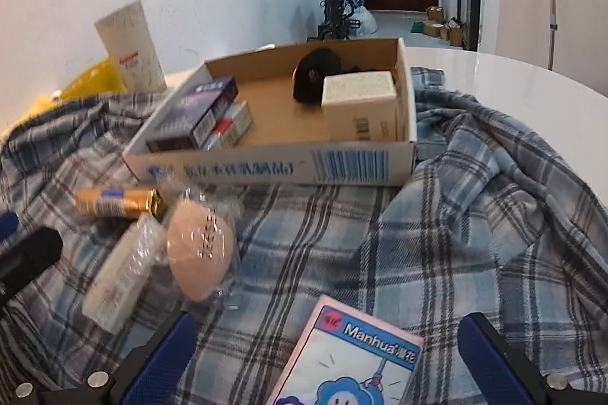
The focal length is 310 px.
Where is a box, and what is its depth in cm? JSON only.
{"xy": [360, 104], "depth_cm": 19.6}
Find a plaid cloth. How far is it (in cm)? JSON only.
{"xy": [492, 227], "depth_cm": 16.5}
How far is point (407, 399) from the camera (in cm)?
12.0
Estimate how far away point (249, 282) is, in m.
0.18
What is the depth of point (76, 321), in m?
0.17
